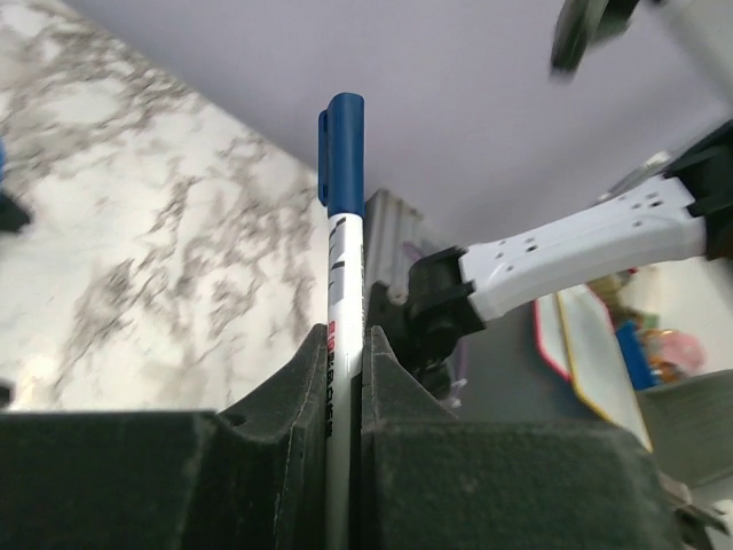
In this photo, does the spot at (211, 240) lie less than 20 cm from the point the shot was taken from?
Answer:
no
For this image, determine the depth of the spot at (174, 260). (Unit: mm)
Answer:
428 mm
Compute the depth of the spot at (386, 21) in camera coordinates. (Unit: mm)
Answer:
563 mm
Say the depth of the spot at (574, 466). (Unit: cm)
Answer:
3.3 cm
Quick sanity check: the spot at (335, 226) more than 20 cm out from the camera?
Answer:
no
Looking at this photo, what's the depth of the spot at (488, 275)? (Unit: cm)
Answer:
41.2 cm
